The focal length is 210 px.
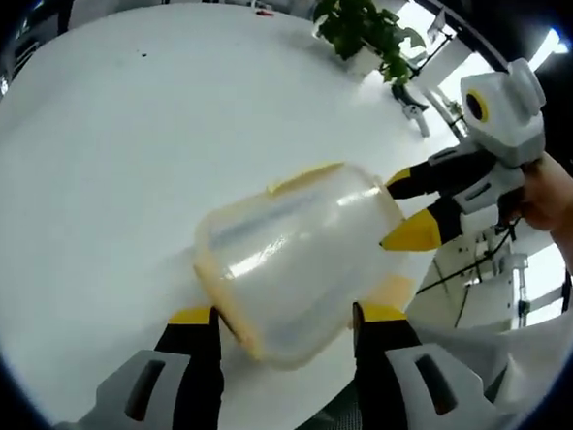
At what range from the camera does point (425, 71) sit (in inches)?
124.71

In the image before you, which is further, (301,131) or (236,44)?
(236,44)

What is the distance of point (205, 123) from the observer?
0.741ft

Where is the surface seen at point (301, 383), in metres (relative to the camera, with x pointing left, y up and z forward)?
(-0.014, -0.168, 0.154)

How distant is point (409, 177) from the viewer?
17.9 centimetres

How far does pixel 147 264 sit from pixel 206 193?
9.1 centimetres

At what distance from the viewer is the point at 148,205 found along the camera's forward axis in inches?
6.45

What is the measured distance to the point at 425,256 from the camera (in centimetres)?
31.0

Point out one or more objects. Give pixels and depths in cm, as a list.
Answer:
- white worktop [117,142]: 16.6 cm

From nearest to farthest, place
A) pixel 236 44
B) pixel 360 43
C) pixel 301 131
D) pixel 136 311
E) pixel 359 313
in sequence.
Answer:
pixel 359 313
pixel 136 311
pixel 301 131
pixel 236 44
pixel 360 43

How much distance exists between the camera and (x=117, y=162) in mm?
161

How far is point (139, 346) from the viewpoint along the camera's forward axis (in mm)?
112

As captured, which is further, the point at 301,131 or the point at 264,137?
the point at 301,131

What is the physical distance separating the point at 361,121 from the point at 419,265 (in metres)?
0.314

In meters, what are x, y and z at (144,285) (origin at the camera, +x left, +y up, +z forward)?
(0.121, -0.061, 0.138)

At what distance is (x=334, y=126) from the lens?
1.103 feet

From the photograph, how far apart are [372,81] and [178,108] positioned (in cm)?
69.7

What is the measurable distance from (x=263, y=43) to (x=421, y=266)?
0.625 metres
